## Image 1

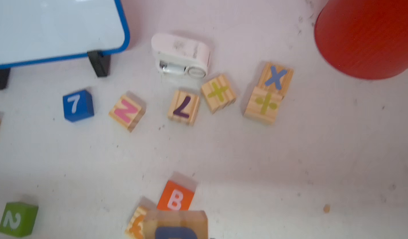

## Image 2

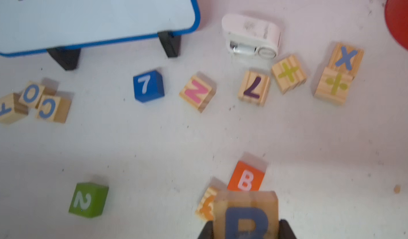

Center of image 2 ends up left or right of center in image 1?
left
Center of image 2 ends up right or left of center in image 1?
left
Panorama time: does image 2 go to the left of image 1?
yes
